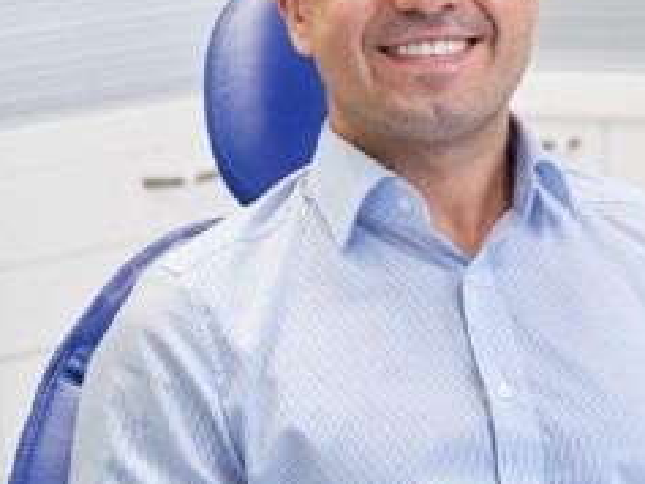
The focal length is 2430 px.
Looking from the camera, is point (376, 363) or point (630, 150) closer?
point (376, 363)

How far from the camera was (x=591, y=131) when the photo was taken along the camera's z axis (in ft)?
11.1

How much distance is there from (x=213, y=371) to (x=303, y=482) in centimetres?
10

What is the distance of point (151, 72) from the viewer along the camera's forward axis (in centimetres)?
326

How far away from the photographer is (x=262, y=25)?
6.34 feet

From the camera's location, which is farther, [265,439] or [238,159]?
[238,159]

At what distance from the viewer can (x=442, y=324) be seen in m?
1.68

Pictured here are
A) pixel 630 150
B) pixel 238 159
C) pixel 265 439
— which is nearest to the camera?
pixel 265 439

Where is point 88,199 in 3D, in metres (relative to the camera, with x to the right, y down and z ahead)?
(-0.31, -0.06, 3.26)

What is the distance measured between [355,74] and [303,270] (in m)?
0.14

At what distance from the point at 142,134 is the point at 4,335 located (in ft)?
1.05

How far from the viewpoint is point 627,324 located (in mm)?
1720

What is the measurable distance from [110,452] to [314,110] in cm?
45

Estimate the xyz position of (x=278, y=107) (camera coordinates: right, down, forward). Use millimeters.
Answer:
(-34, -107, 1938)

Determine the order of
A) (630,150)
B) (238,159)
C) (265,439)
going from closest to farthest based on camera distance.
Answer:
(265,439) < (238,159) < (630,150)

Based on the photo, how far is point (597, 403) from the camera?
169 centimetres

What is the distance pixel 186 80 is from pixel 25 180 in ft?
0.85

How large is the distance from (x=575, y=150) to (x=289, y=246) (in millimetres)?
1736

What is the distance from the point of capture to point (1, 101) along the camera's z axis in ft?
10.4

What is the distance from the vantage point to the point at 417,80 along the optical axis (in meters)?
1.66

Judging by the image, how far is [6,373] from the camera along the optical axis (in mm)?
3274

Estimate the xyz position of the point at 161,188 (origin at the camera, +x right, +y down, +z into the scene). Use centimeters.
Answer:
(-21, -7, 331)

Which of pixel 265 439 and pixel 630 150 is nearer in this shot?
pixel 265 439
